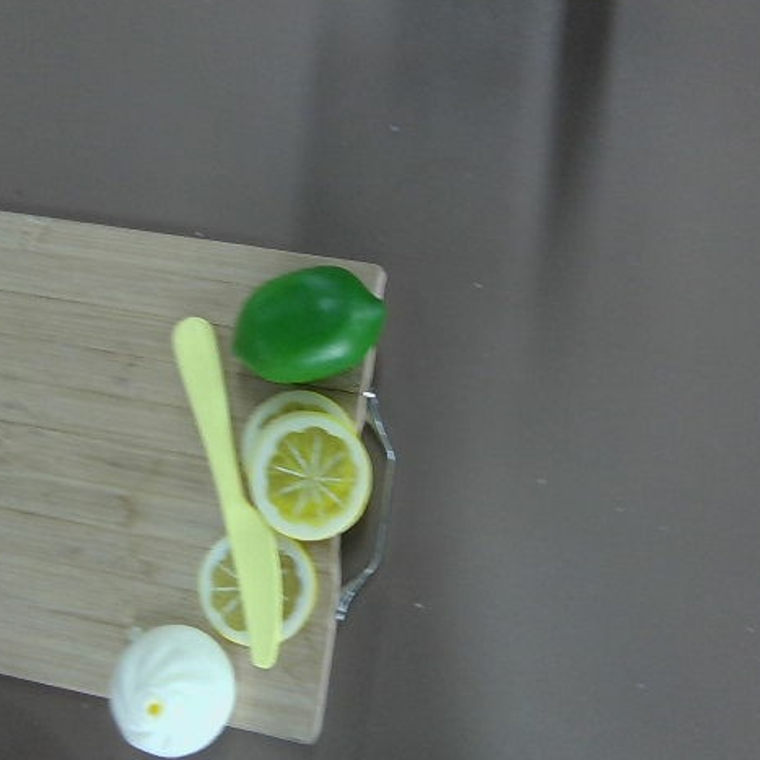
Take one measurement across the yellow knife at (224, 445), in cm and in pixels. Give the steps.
Actual span ≈ 17.0 cm
Edge pixels: (192, 317), (278, 655)
Span in pixels = sqrt((278 - 192)^2 + (655 - 317)^2) = 349 px
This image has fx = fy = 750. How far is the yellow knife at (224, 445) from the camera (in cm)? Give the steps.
Depth = focal length * actual span / span in pixels = 750 * 17.0 / 349 = 36.5 cm
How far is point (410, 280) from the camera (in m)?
0.386
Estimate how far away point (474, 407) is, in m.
0.380
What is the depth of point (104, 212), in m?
0.406
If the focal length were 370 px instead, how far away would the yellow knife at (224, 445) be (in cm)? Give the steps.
Depth = focal length * actual span / span in pixels = 370 * 17.0 / 349 = 18.0 cm
